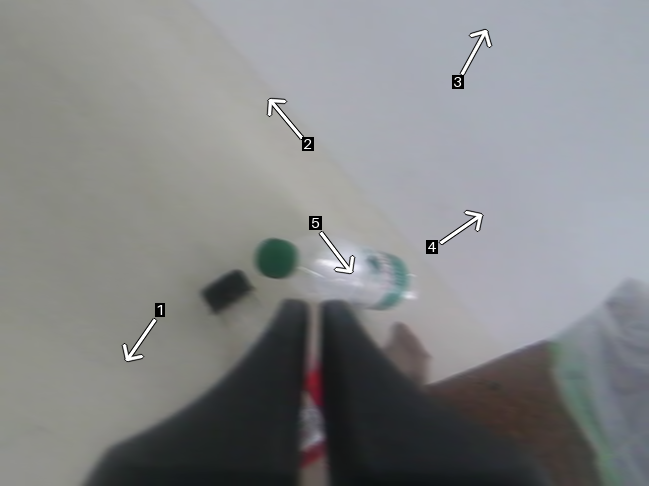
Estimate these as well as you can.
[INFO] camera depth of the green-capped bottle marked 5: 379 mm
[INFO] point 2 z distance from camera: 592 mm
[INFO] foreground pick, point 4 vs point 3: Point 3
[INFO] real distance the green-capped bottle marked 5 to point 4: 288 mm
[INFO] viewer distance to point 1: 275 mm
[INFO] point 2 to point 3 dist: 247 mm
